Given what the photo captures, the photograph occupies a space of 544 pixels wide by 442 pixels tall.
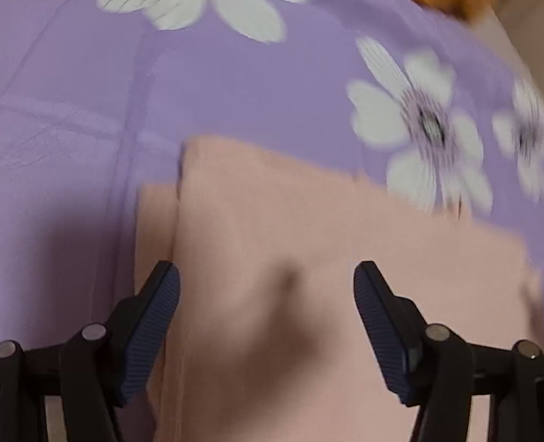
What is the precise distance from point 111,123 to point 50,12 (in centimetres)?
13.2

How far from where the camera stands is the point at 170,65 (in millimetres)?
217

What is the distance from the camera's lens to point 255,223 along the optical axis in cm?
20.1

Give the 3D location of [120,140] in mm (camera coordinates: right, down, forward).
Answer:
(-94, -48, 183)

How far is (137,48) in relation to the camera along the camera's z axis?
0.208 m

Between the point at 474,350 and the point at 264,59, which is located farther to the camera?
the point at 264,59

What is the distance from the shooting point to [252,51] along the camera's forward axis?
0.259 metres

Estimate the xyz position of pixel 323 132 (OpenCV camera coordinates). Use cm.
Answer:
(4.2, -7.2, 26.2)

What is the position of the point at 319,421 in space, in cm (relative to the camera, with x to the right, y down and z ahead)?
(2.8, 12.4, 17.5)

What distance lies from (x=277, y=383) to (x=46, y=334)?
12.8 cm

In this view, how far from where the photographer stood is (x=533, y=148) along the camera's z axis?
488mm

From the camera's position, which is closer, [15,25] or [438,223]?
[15,25]

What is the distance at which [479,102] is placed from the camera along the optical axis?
0.408 meters

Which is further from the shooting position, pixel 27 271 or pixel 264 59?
pixel 264 59

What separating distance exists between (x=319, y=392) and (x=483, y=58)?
48.9 cm

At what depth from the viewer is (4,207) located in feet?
0.455

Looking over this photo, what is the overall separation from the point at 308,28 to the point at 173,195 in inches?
9.54

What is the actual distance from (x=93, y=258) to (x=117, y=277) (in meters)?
0.016

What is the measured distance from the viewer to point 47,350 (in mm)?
71

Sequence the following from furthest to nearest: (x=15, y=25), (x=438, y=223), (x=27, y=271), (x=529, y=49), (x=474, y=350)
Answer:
(x=529, y=49) > (x=438, y=223) > (x=15, y=25) > (x=27, y=271) > (x=474, y=350)

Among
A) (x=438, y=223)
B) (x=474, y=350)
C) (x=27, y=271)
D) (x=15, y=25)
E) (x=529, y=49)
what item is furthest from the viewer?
(x=529, y=49)

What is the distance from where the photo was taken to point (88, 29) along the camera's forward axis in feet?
0.637
